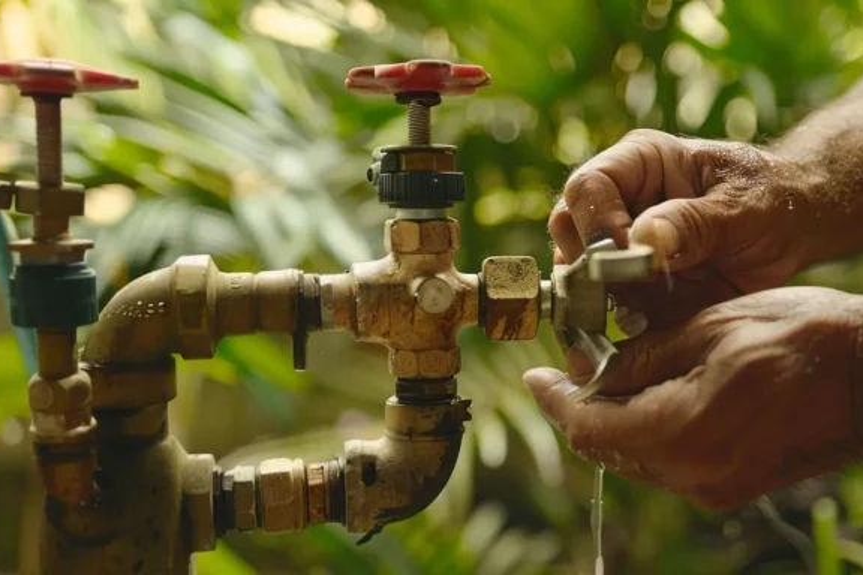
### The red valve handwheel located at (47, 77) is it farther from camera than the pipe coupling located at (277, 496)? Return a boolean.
false

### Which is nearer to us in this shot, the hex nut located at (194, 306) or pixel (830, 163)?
the hex nut located at (194, 306)

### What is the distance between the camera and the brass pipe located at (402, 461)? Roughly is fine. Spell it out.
seven hundred twenty-nine millimetres

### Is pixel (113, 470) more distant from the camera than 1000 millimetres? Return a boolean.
false

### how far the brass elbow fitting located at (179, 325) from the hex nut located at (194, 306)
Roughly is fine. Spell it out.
eleven millimetres

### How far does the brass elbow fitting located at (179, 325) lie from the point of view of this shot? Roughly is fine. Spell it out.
six hundred eighty-seven millimetres

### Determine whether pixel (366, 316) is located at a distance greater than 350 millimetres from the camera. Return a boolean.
true

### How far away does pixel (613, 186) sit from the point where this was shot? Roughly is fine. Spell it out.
seven hundred seventy-five millimetres

